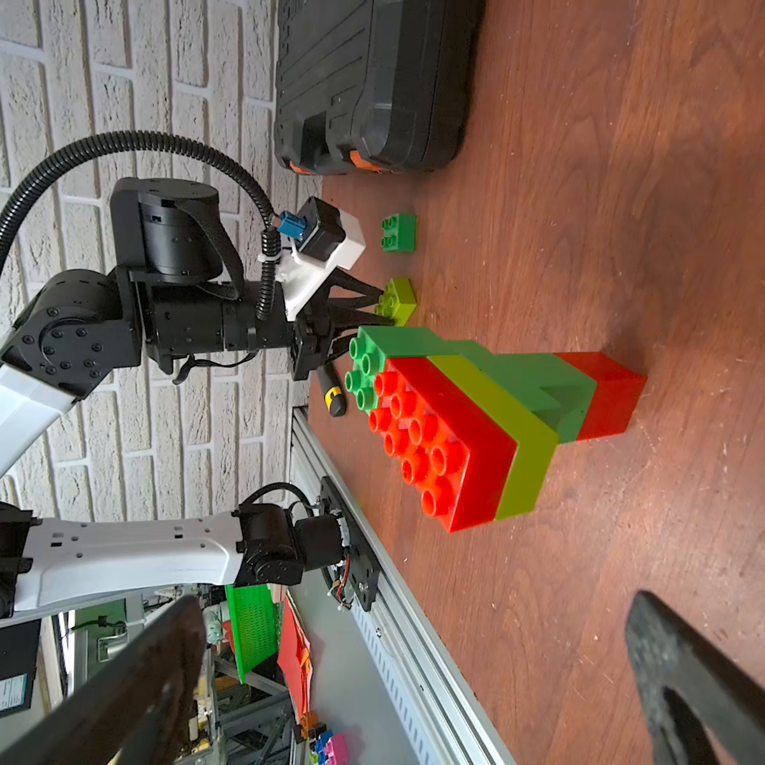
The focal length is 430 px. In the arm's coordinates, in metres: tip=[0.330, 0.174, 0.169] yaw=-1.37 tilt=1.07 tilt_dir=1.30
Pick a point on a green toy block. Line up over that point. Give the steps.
Green toy block: at (534, 437)
Going straight down, the gripper lands at: (751, 495)
Offset right in the picture ≈ -0.023 m
Offset up in the picture ≈ 0.029 m
Picture right, in the arm's axes = (cos(yaw), sin(yaw)) = (cos(-1.37), sin(-1.37)) = (0.199, -0.980)
Picture up, in the arm's axes = (-sin(yaw), cos(yaw)) = (0.980, 0.199)
Move = offset right * picture right + offset up * picture up = -0.023 * (0.199, -0.980) + 0.029 * (0.980, 0.199) = (0.024, 0.028) m
Target = tip + move = (0.330, 0.174) + (0.024, 0.028) = (0.354, 0.202) m
Length of the move = sqrt(0.024^2 + 0.028^2) = 0.037 m
Lined up before the move (within 0.02 m)? 0.037 >= 0.02, so no
